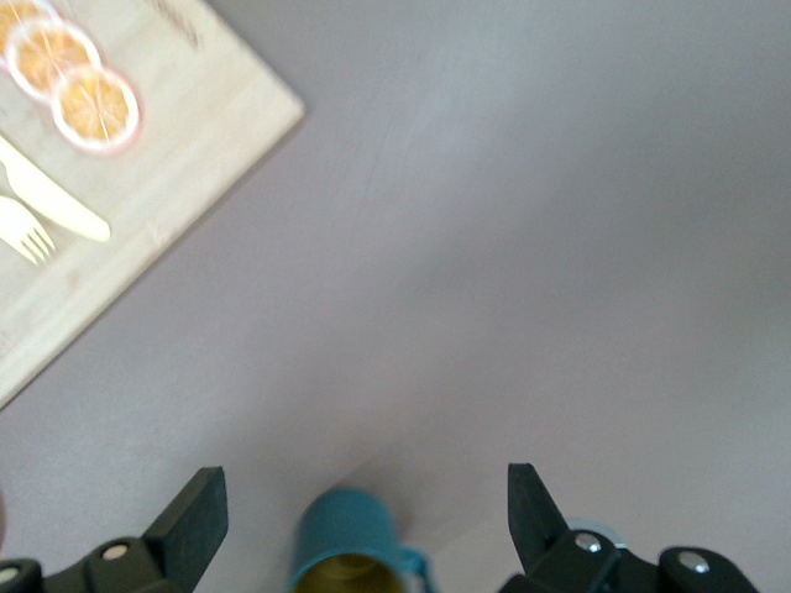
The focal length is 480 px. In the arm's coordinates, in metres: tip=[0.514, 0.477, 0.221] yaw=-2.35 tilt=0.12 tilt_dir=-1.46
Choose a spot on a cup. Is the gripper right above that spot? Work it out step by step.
Cup: at (349, 546)
Where the gripper would land: (361, 367)
Gap right in the picture: about -0.010 m
Gap up in the picture: about -0.096 m
Picture right, in the arm's axes = (cos(yaw), sin(yaw)) = (cos(-2.35), sin(-2.35)) = (-0.703, -0.711)
Picture up, in the arm's axes = (-sin(yaw), cos(yaw)) = (0.711, -0.703)
Move = gap right * picture right + gap up * picture up = -0.010 * (-0.703, -0.711) + (-0.096) * (0.711, -0.703) = (-0.061, 0.075) m
Goal = tip + move = (0.514, 0.477) + (-0.061, 0.075) = (0.453, 0.552) m
Distance to move = sqrt((-0.061)^2 + 0.075^2) = 0.097 m
Lined up (within 0.02 m)? 0.097 >= 0.02, so no
